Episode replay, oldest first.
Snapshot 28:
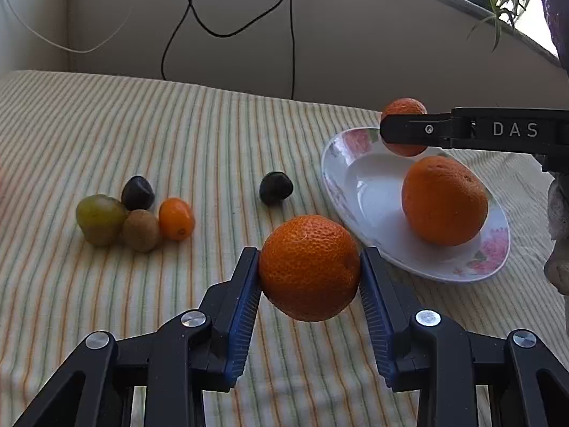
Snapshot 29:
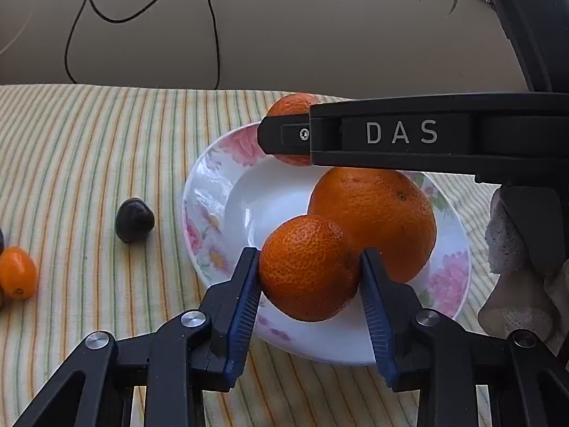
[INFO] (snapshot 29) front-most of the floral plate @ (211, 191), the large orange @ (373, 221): The large orange
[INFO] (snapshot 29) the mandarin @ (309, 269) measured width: 3.5cm
